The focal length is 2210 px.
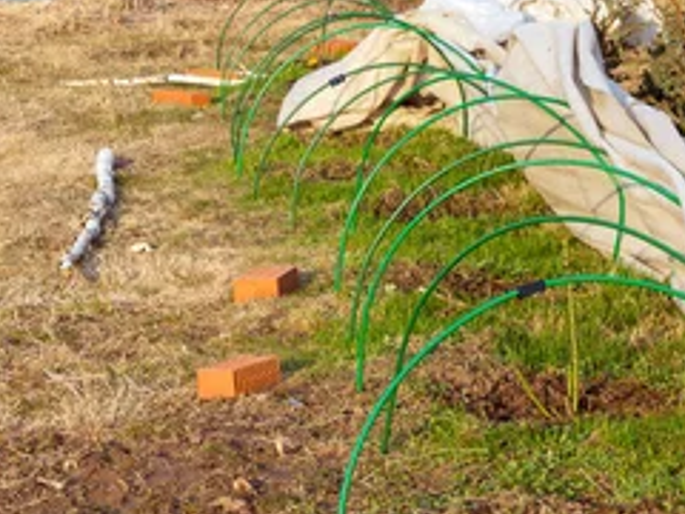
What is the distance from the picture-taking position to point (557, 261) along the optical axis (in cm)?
818

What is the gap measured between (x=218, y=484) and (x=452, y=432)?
71 centimetres

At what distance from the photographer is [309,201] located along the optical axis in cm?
969

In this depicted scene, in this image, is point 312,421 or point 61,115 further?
point 61,115

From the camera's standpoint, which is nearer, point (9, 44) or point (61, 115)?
point (61, 115)

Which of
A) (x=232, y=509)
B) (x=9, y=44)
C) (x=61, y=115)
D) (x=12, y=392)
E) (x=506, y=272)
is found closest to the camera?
(x=232, y=509)

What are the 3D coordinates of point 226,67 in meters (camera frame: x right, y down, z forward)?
(-0.71, -1.17, 13.69)

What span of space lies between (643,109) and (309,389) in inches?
60.7

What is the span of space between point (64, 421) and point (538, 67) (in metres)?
2.70

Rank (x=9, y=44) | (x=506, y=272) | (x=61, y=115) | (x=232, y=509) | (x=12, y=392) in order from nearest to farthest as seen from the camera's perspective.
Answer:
(x=232, y=509)
(x=12, y=392)
(x=506, y=272)
(x=61, y=115)
(x=9, y=44)

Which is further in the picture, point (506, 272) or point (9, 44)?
point (9, 44)

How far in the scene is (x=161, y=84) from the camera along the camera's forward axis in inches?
525

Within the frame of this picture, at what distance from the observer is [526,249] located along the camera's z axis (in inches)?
331

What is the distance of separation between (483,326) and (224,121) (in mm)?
5076

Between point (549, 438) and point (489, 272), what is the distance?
6.78ft

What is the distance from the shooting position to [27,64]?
14373 mm

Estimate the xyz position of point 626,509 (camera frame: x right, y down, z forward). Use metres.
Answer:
(0.71, 0.64, 5.55)

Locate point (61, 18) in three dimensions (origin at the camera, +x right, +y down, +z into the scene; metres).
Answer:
(-2.05, -1.74, 16.21)

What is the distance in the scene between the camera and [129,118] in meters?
12.3

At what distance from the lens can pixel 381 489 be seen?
5.72 metres

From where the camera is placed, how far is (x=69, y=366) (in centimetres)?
707

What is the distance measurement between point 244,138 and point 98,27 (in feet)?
19.2

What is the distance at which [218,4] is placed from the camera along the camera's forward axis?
56.1 ft
